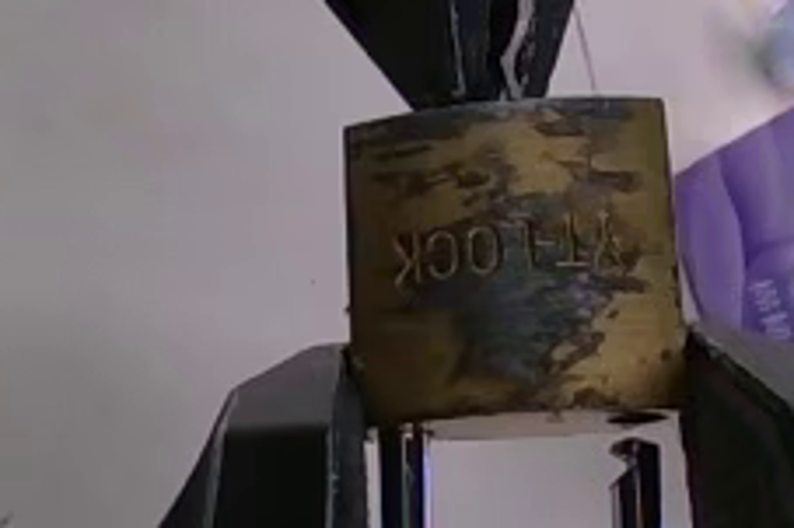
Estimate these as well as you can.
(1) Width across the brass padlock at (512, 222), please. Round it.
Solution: 2 cm.
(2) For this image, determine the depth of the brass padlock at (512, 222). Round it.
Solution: 10 cm.
